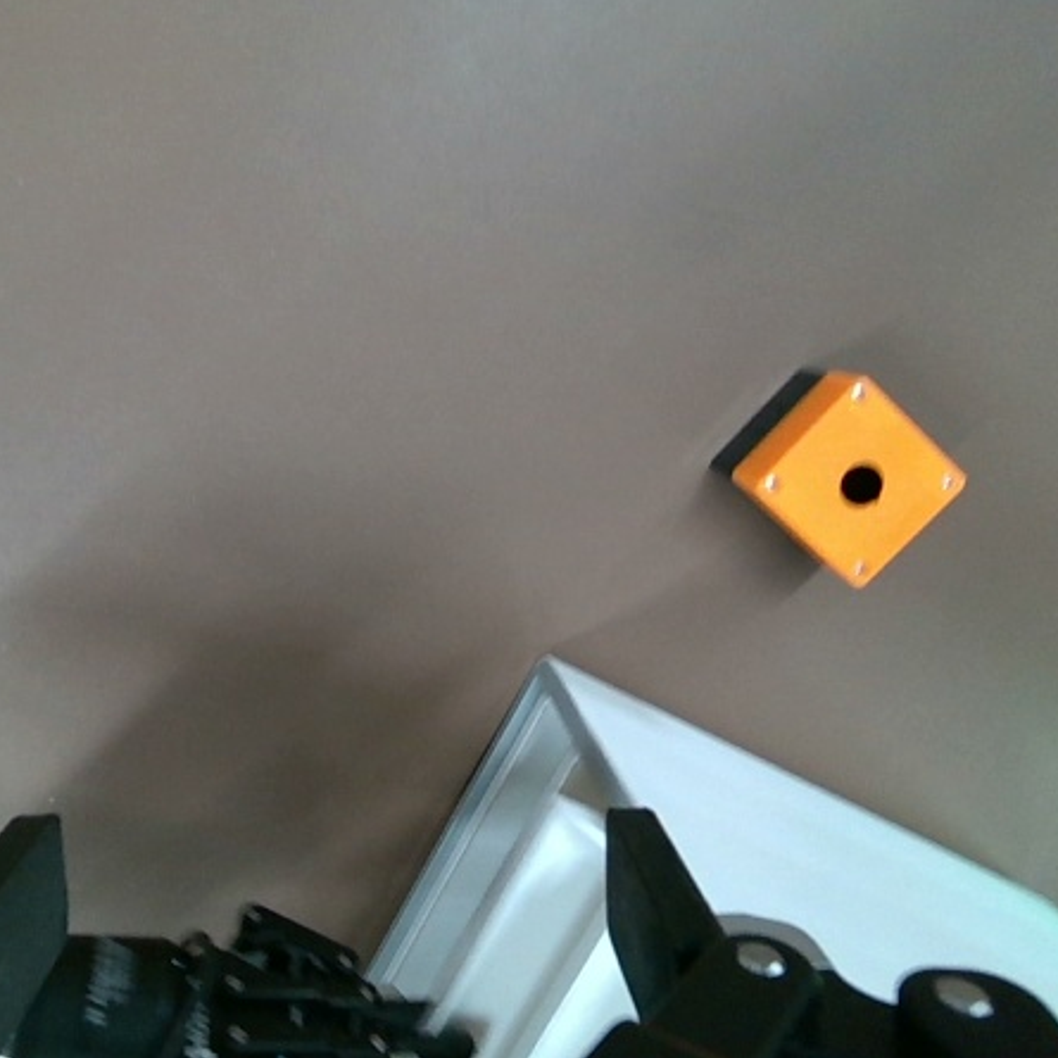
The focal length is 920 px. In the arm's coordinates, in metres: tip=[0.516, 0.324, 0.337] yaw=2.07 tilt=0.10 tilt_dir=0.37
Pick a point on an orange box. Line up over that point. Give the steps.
Orange box: pixel (830, 460)
Going straight down, the gripper lands at: (376, 472)
Gap right in the picture ≈ 0.217 m
Gap up in the picture ≈ 0.015 m
Picture right, in the arm's axes = (cos(yaw), sin(yaw)) = (cos(2.07), sin(2.07)) = (-0.479, 0.878)
Picture up, in the arm's axes = (-sin(yaw), cos(yaw)) = (-0.878, -0.479)
Move = gap right × picture right + gap up × picture up = 0.217 × (-0.479, 0.878) + 0.015 × (-0.878, -0.479) = (-0.117, 0.183) m
Goal = tip + move = (0.516, 0.324) + (-0.117, 0.183) = (0.399, 0.507) m
Distance to move = √((-0.117)² + 0.183²) = 0.217 m
Lined up already (within 0.02 m)? 0.217 ≥ 0.02, so no
